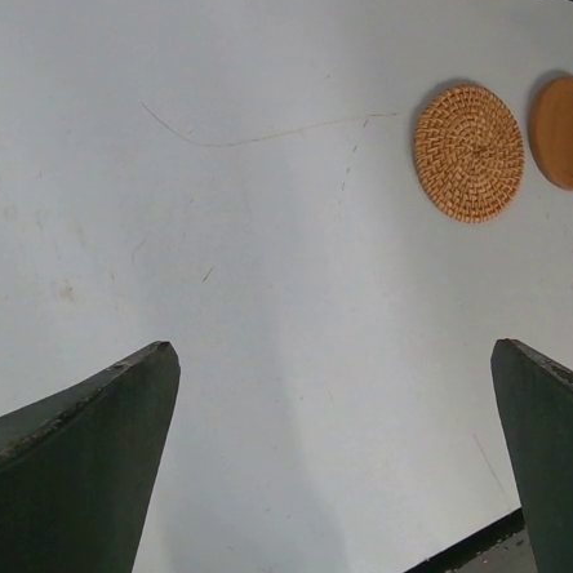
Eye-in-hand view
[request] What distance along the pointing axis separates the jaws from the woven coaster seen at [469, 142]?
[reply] Approx. 25.1cm
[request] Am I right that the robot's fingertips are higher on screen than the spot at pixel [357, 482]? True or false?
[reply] True
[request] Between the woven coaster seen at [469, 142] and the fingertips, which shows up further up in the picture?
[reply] The woven coaster seen at [469, 142]
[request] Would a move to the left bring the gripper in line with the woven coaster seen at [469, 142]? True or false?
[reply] False
